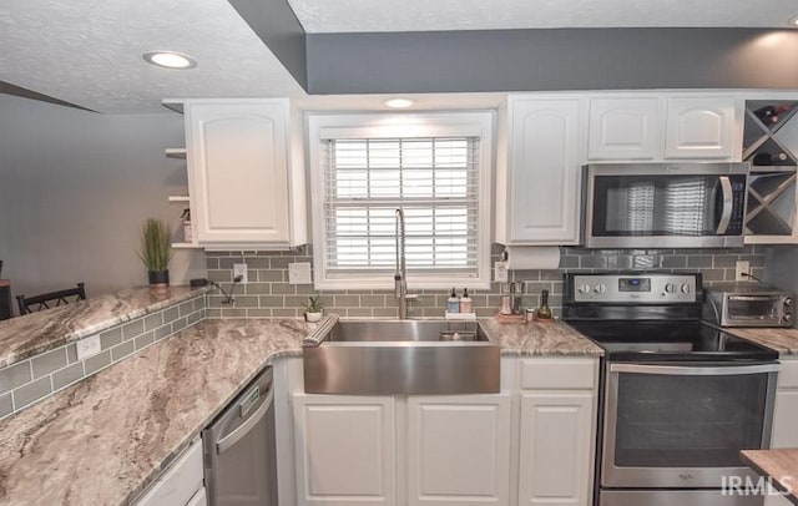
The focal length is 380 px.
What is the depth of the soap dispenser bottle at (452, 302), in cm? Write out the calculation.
Endpoints: (453, 287), (453, 313)
Physical size ≈ 14.8 cm
Size in the image = 313 − 287 = 26 px
Distance from the camera = focal length × physical size / size in the image = 380 × 14.8 / 26 = 216.3 cm
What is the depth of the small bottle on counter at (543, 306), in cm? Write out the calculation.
Endpoints: (543, 289), (546, 319)
Physical size ≈ 17.7 cm
Size in the image = √((546 − 543)² + (319 − 289)²) = 30 px
Distance from the camera = focal length × physical size / size in the image = 380 × 17.7 / 30 = 224.2 cm
